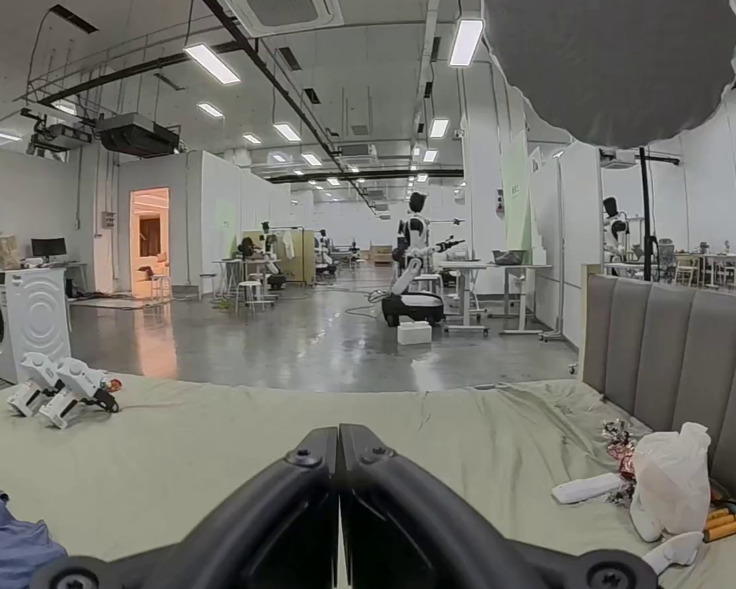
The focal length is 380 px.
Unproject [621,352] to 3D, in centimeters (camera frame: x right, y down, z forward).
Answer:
(68.8, 16.7, 88.1)

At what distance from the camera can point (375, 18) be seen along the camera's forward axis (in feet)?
18.132

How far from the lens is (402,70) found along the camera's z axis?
22.927ft

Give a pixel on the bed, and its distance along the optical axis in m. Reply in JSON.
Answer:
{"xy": [189, 439], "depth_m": 0.822}

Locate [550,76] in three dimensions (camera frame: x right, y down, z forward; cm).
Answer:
(59.0, -67.1, 97.7)

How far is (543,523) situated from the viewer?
1.714 ft

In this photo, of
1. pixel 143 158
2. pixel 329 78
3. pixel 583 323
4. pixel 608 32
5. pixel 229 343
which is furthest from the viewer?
pixel 329 78

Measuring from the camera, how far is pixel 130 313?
529.9cm

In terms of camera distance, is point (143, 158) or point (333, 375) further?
point (143, 158)

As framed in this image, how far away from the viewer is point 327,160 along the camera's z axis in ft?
25.623

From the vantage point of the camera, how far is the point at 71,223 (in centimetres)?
623.5

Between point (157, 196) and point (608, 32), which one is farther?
point (157, 196)

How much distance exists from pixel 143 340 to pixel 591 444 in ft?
13.918

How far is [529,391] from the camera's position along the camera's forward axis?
1058mm

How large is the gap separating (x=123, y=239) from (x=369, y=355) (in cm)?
641.0

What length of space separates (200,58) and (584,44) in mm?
4575

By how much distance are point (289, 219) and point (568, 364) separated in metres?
6.366

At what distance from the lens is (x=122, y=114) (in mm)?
5382
